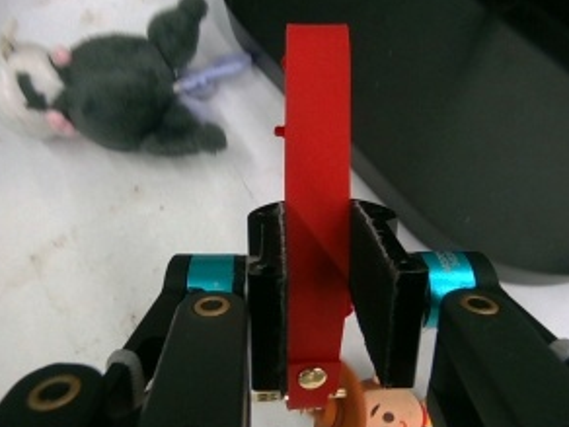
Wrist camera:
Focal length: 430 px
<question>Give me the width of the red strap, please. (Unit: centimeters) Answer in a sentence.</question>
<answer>To grasp the red strap, the gripper must open about 1.5 cm.</answer>
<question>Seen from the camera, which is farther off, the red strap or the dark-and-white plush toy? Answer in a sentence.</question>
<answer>Of the red strap and the dark-and-white plush toy, the more remote from the camera is the dark-and-white plush toy.</answer>
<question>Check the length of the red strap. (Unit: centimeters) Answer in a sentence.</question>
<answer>The physical length of the red strap comes to roughly 9.4 cm.</answer>
